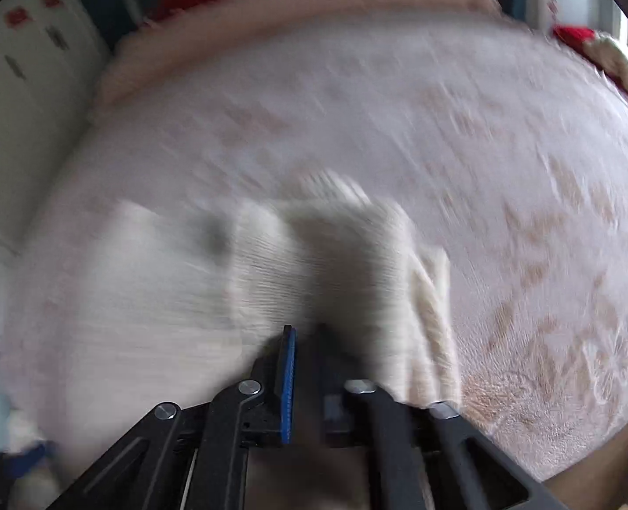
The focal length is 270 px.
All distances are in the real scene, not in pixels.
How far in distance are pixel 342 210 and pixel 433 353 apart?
0.094 metres

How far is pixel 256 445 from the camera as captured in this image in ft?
0.208

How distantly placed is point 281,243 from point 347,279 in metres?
0.043

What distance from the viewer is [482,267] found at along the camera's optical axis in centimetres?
15.6

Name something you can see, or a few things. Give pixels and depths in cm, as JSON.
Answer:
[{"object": "sweater", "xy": [332, 263], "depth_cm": 14.5}]

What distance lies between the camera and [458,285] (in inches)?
6.05

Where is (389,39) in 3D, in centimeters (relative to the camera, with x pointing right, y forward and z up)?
(15.8, 41.7, 44.2)

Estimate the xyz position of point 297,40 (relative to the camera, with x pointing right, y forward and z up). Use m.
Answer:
(-0.034, 0.515, 0.521)

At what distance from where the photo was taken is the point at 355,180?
8.44 inches

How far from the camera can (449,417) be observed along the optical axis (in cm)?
6.3

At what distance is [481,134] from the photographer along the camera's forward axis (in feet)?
0.715

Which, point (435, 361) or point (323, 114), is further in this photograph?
point (323, 114)

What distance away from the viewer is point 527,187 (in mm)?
177

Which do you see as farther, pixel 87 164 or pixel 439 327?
pixel 87 164

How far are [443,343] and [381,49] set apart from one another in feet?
1.610

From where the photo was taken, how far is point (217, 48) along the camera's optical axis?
2.110 feet

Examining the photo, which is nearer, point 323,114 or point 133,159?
point 323,114

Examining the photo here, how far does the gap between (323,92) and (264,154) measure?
0.448 feet
